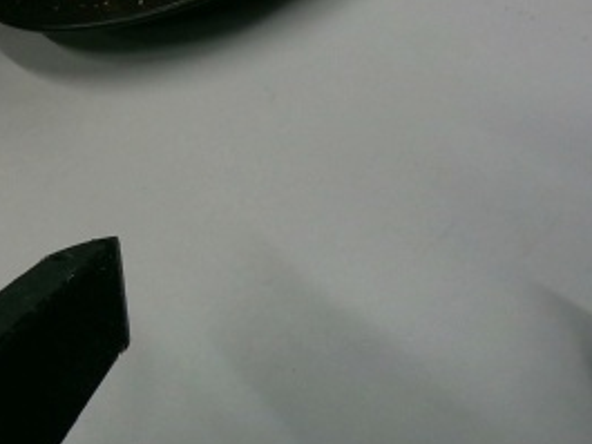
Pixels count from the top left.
The distance from the camera to the surface at [182, 349] is 5 inches.
The surface at [376, 123] lies at a distance from the surface at [197, 360] of about 3 inches.
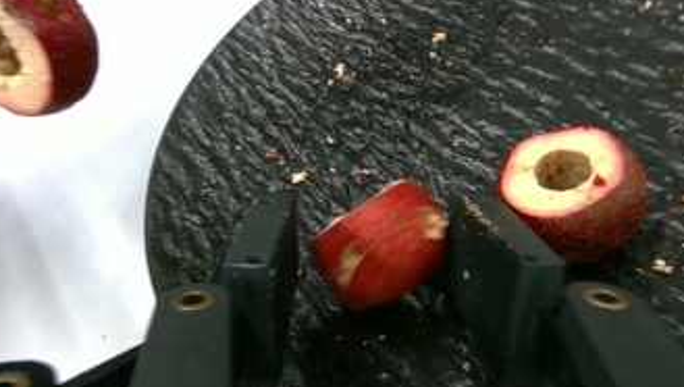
The distance from the camera to the surface at [606, 329] is 2 inches.
The surface at [63, 82] lies at a distance from the surface at [389, 105] of about 4 inches.
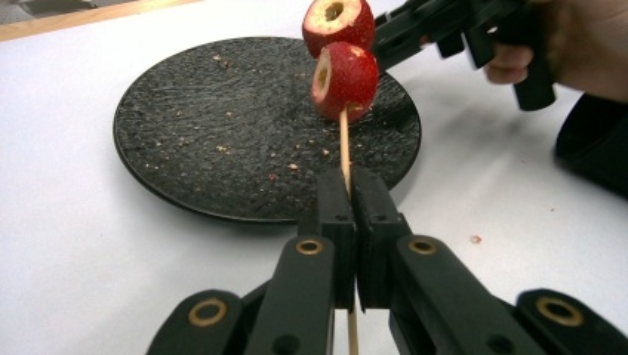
The distance from the camera to the surface at [58, 53] is 12 inches.
The surface at [242, 292] lies at a distance from the round black plate seen at [214, 111] of about 5 inches.
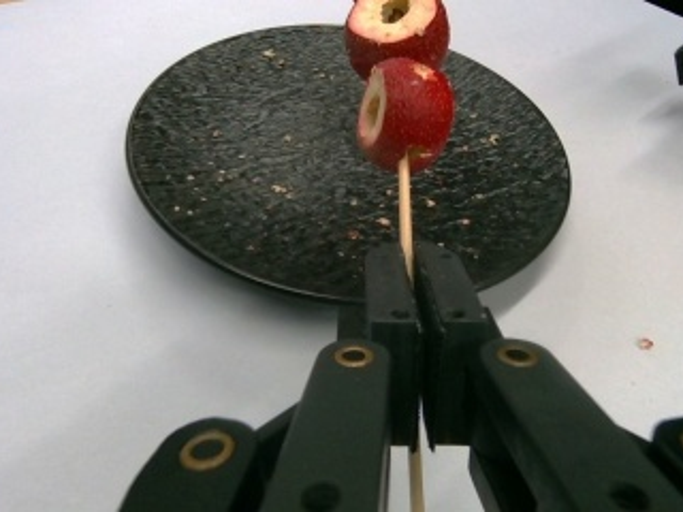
The distance from the camera to the plate seen at [261, 201] is 8 inches.
The plate seen at [261, 201] lies at a distance from the surface at [649, 184] of about 9 inches.
